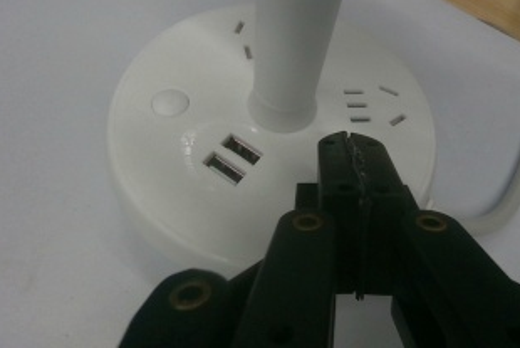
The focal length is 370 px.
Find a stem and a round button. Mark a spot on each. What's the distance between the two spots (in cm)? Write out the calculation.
Stem: pixel (299, 31), depth ≈ 8.2 cm
Round button: pixel (168, 100), depth ≈ 12.3 cm
Difference across the image ≈ 4.7 cm
Depth difference = 12.3 - 8.2 = 4.1 cm
Straight-line distance = √(difference across the image² + depth difference²) = √(4.7² + 4.1²) = 6.2 cm
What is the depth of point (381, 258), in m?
0.070
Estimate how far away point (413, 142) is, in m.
0.131
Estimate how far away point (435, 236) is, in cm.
6.5
